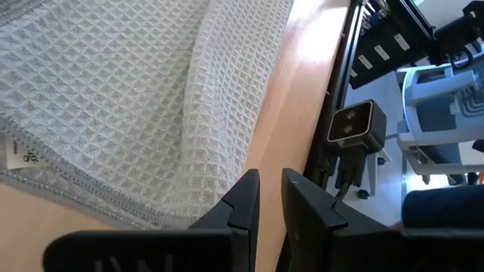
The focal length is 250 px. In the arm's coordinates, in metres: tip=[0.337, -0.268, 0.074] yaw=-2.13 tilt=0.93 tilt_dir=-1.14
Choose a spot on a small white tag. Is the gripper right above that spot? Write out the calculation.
Small white tag: pixel (21, 154)
Where the gripper would land: (204, 197)
Gap right in the image ~ -0.094 m
Gap up in the image ~ 0.015 m
Image right, in the arm's axes = (cos(yaw), sin(yaw)) = (cos(-2.13), sin(-2.13)) = (-0.531, -0.848)
Image up, in the arm's axes = (-sin(yaw), cos(yaw)) = (0.848, -0.531)
Move = gap right * image right + gap up * image up = -0.094 * (-0.531, -0.848) + 0.015 * (0.848, -0.531) = (0.063, 0.072) m
New position = tip + move = (0.337, -0.268) + (0.063, 0.072) = (0.400, -0.196) m
Distance to move = sqrt(0.063**2 + 0.072**2) = 0.096 m
Lined up (within 0.02 m)? 0.096 >= 0.02, so no
